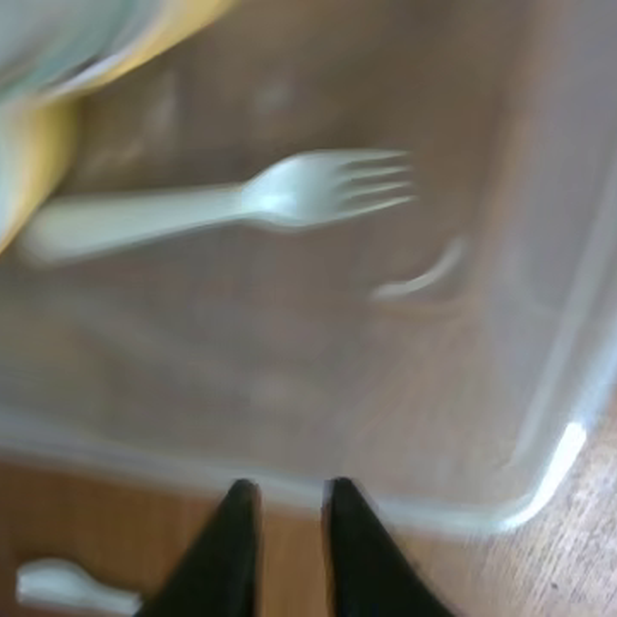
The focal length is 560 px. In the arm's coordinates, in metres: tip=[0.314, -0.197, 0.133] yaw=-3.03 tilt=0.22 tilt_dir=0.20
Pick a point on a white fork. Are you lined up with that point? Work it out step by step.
White fork: pixel (324, 187)
Going straight down, the gripper lands at: (376, 238)
Error right in the picture ≈ -0.021 m
Error up in the picture ≈ 0.018 m
Picture right, in the arm's axes = (cos(yaw), sin(yaw)) = (cos(-3.03), sin(-3.03)) = (-0.994, -0.111)
Picture up, in the arm's axes = (-sin(yaw), cos(yaw)) = (0.111, -0.994)
Move = error right * picture right + error up * picture up = -0.021 * (-0.994, -0.111) + 0.018 * (0.111, -0.994) = (0.023, -0.016) m
Target = tip + move = (0.314, -0.197) + (0.023, -0.016) = (0.337, -0.213) m
Length of the move = sqrt(0.023^2 + (-0.016)^2) = 0.028 m
Lined up (within 0.02 m)? 0.028 >= 0.02, so no
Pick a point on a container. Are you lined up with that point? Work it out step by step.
Container: pixel (393, 350)
Going straight down, the gripper lands at: (376, 238)
Error right in the picture ≈ 0.010 m
Error up in the picture ≈ -0.050 m
Picture right, in the arm's axes = (cos(yaw), sin(yaw)) = (cos(-3.03), sin(-3.03)) = (-0.994, -0.111)
Picture up, in the arm's axes = (-sin(yaw), cos(yaw)) = (0.111, -0.994)
Move = error right * picture right + error up * picture up = 0.010 * (-0.994, -0.111) + (-0.050) * (0.111, -0.994) = (-0.015, 0.049) m
Target = tip + move = (0.314, -0.197) + (-0.015, 0.049) = (0.299, -0.148) m
Length of the move = sqrt((-0.015)^2 + 0.049^2) = 0.051 m
Lined up (within 0.02 m)? 0.051 >= 0.02, so no
